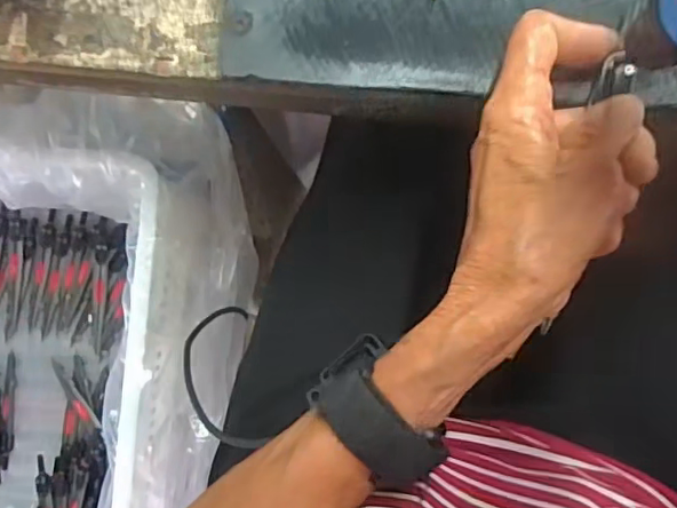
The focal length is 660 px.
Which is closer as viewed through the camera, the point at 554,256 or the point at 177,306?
the point at 554,256

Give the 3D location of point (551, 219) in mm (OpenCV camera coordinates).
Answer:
(72, -11, 243)

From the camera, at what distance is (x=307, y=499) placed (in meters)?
0.25

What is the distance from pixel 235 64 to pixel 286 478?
184mm

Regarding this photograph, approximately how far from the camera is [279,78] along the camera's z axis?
0.999ft

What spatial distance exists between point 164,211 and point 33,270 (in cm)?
25.0

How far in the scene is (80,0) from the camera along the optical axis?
1.046ft

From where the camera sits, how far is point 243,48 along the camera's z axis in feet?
0.99

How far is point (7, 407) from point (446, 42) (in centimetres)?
56.7

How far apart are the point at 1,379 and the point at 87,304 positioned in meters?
0.13

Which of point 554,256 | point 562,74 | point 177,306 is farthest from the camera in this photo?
point 177,306

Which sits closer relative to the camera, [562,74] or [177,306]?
[562,74]

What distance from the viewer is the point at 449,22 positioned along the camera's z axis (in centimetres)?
30.1

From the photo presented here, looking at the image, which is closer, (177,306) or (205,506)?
(205,506)

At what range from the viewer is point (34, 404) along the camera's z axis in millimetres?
631

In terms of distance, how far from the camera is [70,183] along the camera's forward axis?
459 millimetres

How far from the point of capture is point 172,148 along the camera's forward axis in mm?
491

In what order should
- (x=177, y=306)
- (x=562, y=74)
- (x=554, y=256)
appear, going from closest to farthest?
(x=554, y=256), (x=562, y=74), (x=177, y=306)

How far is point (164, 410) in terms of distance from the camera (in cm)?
54.6

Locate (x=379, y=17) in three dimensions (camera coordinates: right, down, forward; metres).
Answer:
(0.015, -0.099, 0.302)

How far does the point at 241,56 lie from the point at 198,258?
29.7 centimetres

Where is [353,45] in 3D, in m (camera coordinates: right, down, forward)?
(0.005, -0.089, 0.302)

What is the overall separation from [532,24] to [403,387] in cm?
14.6
